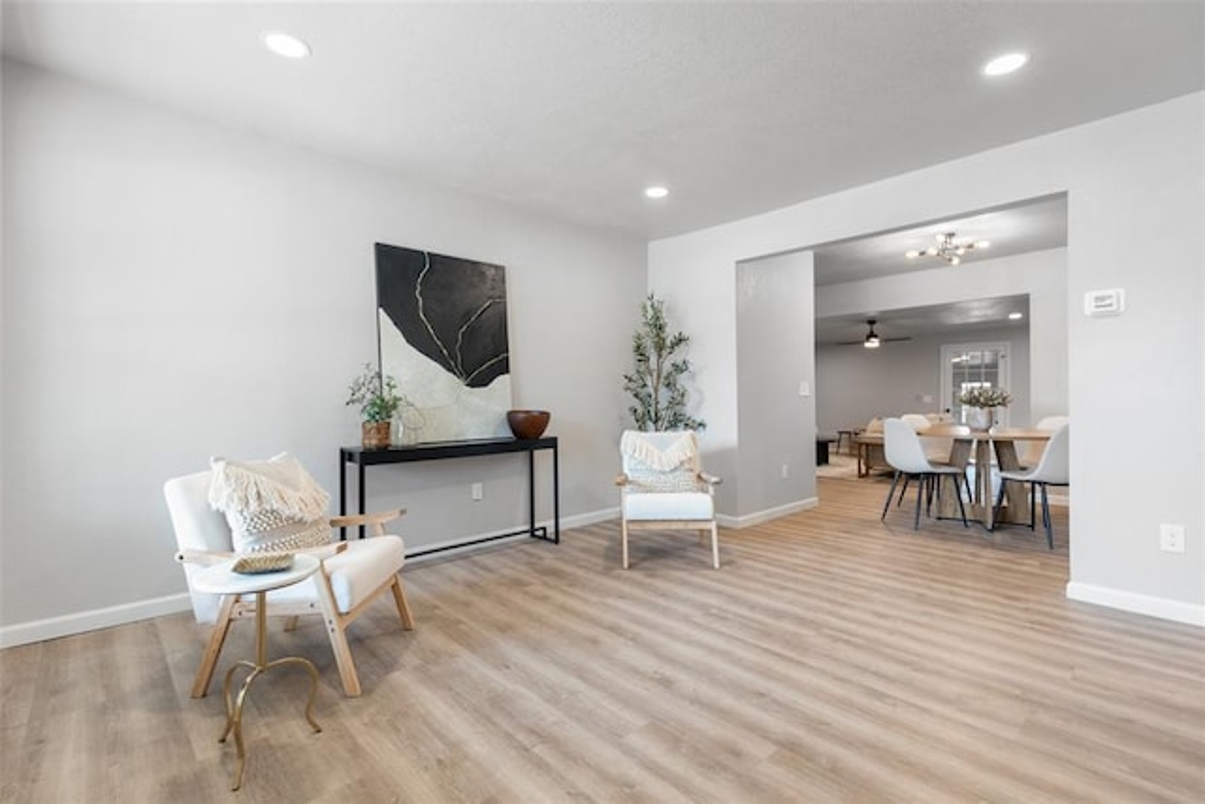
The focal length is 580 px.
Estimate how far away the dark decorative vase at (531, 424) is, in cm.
403.9
